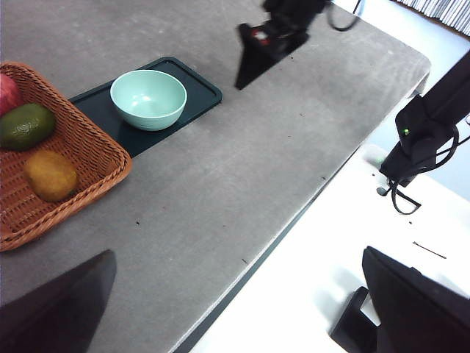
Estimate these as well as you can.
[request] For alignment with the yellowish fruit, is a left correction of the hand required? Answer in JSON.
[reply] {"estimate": true}
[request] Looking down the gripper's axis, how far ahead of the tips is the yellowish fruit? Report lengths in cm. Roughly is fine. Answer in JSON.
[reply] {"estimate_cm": 29}
